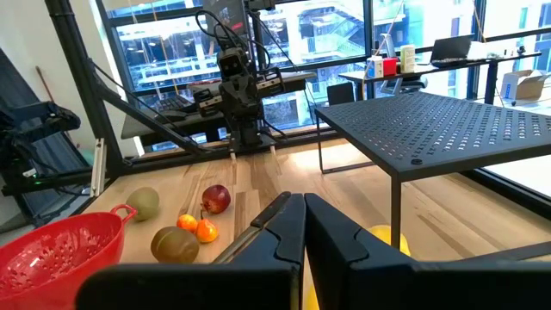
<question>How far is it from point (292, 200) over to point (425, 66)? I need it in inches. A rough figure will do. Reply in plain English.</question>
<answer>Taking depth into account, point (292, 200) and point (425, 66) are 109 inches apart.</answer>
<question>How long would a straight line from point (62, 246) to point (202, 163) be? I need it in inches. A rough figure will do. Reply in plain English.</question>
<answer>The vector from point (62, 246) to point (202, 163) has a length of 16 inches.</answer>
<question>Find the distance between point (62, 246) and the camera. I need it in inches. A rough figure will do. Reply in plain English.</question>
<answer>From where the picture was taken, point (62, 246) is about 14 inches away.</answer>
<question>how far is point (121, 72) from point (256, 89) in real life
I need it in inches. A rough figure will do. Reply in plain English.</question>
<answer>Point (121, 72) lies at a distance from point (256, 89) of about 142 inches.</answer>
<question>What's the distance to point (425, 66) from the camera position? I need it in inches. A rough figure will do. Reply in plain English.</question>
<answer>From where the picture was taken, point (425, 66) is about 96 inches away.</answer>
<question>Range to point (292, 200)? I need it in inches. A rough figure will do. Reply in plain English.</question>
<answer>From where the picture was taken, point (292, 200) is about 4 inches away.</answer>
